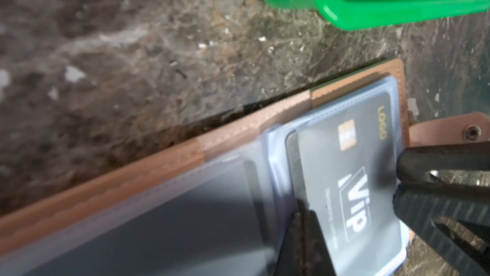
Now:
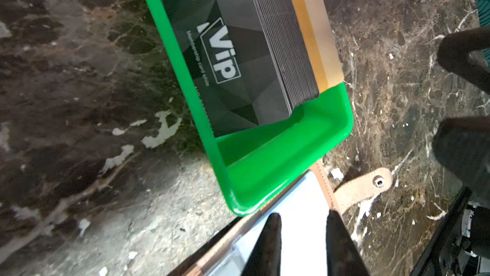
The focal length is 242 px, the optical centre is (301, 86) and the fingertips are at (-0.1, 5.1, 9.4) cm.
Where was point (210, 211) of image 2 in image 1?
[236, 67]
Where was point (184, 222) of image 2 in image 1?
[187, 63]
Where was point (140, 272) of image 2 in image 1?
[85, 117]
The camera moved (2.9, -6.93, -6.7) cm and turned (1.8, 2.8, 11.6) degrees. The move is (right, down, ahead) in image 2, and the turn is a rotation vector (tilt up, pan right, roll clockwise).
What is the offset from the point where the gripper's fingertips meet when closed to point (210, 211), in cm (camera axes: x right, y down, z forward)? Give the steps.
In image 1: (236, 67)
Lens distortion: small
Corrected for the turn = (236, 67) rotated by (-1.8, -2.8, -11.6) degrees = (222, 89)
Shift in y = 89 − 211 = -122 px
Pixels from centre = 89 − 86 = 3 px
Depth = (focal length × move down − pixels from centre × move ahead) ÷ shift = (242 × (-6.93) − 3 × (-6.7)) ÷ (-122) = (-1677.06 − (-20.1)) ÷ (-122) = -1656.96 ÷ (-122) = 13.6 cm
Right of the camera ≈ -5.1 cm
Down from the camera ≈ 6.6 cm
Offset = (right, down, depth) − fingertips = (-5.1, 6.6, 13.6) − (-0.1, 5.1, 9.4) = (-5.0, 1.5, 4.2) cm
Between the fingers? no
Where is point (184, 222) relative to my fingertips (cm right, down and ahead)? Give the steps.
In image 1: (187, 63)
Lens distortion: small
Corrected for the turn = (187, 63) rotated by (-1.8, -2.8, -11.6) degrees = (171, 95)
Shift in y = 95 − 222 = -127 px
Pixels from centre = 95 − 86 = 9 px
Depth = (focal length × move down − pixels from centre × move ahead) ÷ shift = (242 × (-6.93) − 9 × (-6.7)) ÷ (-127) = (-1677.06 − (-60.3)) ÷ (-127) = -1616.76 ÷ (-127) = 12.7 cm
Right of the camera ≈ -6.2 cm
Down from the camera ≈ 6.7 cm
Offset = (right, down, depth) − fingertips = (-6.2, 6.7, 12.7) − (-0.1, 5.1, 9.4) = (-6.1, 1.6, 3.3) cm
Between the fingers? no
